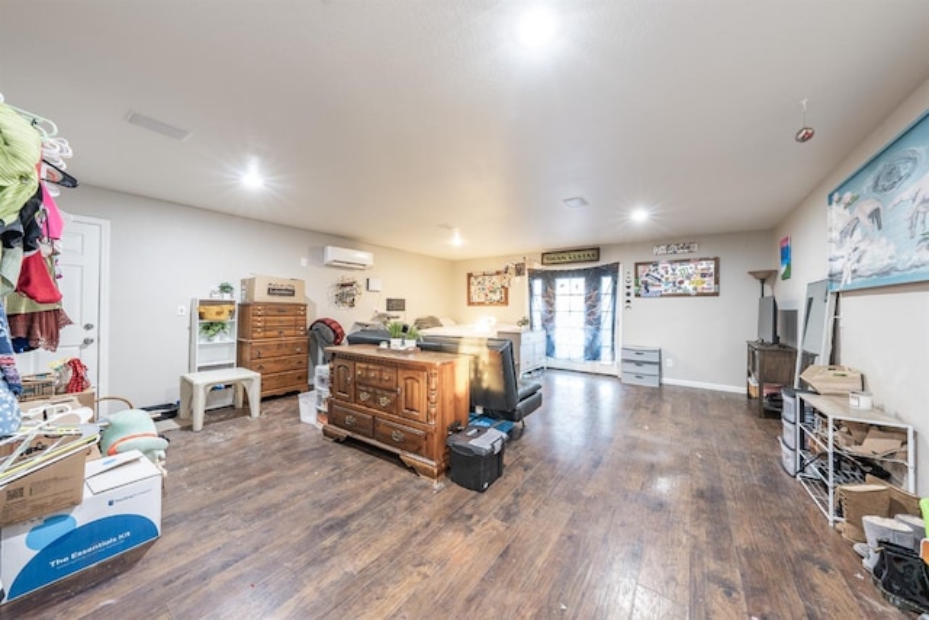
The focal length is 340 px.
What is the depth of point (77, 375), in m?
2.830
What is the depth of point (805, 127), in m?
2.127
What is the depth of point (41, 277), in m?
1.612
